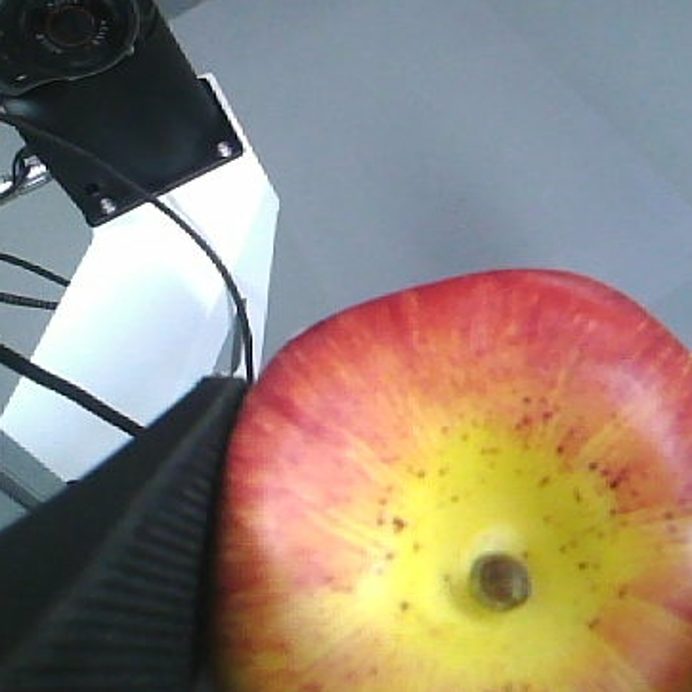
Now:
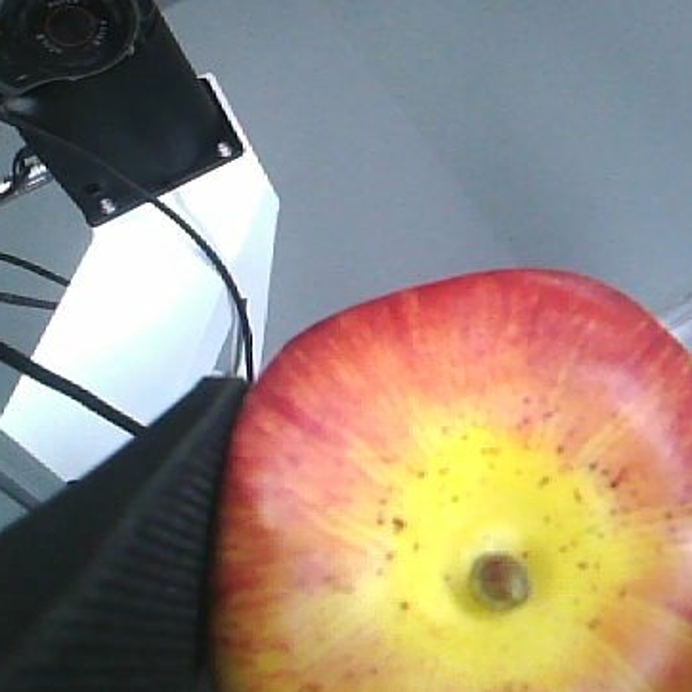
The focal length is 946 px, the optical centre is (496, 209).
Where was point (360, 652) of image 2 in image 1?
moved
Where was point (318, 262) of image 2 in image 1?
[468, 179]
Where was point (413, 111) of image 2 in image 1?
[537, 41]
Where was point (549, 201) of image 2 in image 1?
[686, 116]
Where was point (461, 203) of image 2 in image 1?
[600, 121]
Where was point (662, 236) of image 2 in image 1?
out of view
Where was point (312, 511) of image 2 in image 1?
moved
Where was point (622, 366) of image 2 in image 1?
moved
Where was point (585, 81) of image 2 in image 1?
out of view
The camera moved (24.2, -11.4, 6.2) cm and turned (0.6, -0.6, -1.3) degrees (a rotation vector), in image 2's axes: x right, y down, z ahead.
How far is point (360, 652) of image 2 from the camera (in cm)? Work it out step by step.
Match in image 1: it moved, so can't triangulate
Estimated depth ≈ 9.3 cm
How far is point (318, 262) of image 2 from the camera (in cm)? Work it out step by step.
Match in image 1: (468, 179)
Lens distortion: small
With the camera's turn undone = (468, 179) rotated by (-0.6, 0.6, 1.3) degrees = (478, 188)
Parallax in x = 478 - 318 = 160 px
Pixels from centre = 478 - 496 = -18 px
Depth = (focal length * move right - pixels from centre * move ahead) / parallax = (946 * 24.2 - (-18) * 6.2) / 160 = (22893.2 - (-111.6)) / 160 = 23004.8 / 160 = 143.8 cm
